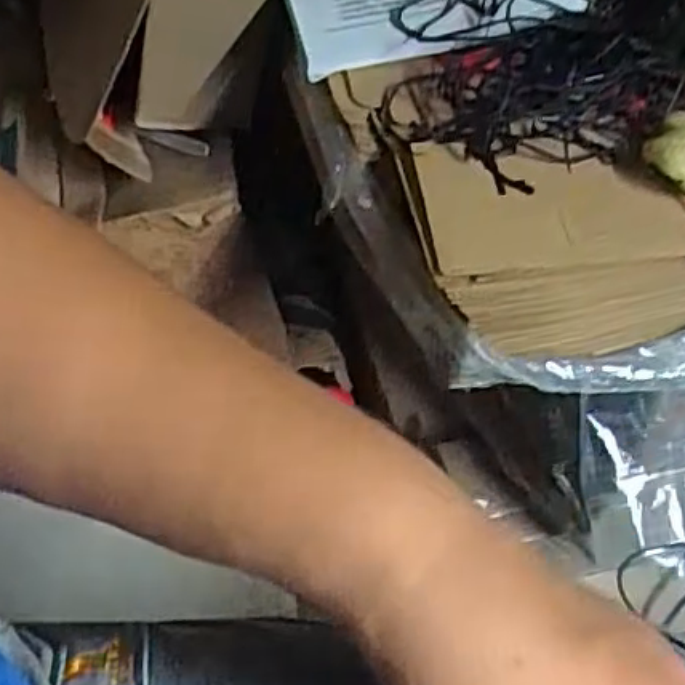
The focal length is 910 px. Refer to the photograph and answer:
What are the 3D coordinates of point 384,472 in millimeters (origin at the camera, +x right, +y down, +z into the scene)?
(12, 35, 244)

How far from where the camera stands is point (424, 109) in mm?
451

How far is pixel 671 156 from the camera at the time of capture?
0.411 m

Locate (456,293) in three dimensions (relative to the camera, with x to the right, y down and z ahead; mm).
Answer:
(51, -22, 398)

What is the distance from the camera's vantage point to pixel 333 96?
466 mm

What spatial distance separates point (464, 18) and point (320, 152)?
4.00 inches

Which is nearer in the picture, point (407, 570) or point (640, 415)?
point (407, 570)

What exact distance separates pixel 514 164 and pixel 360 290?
32.9cm

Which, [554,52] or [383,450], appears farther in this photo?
[554,52]

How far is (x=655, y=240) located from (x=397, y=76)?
15.7cm

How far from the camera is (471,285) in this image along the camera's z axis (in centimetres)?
39.8

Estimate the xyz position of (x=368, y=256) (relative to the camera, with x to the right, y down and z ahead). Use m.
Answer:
(0.013, -0.042, 0.440)

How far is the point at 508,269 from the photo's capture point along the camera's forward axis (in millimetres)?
396

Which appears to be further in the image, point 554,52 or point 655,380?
point 554,52

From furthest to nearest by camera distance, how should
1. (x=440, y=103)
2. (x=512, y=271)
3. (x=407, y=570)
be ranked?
(x=440, y=103) > (x=512, y=271) > (x=407, y=570)

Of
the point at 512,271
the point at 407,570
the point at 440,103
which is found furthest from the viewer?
the point at 440,103

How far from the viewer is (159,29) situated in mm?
658

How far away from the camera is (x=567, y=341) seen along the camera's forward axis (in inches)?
16.25

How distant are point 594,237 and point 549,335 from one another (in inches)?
1.91

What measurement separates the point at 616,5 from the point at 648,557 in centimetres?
27.3

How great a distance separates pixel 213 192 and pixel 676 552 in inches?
12.88

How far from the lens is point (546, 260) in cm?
40.0

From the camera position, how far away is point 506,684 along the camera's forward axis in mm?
221
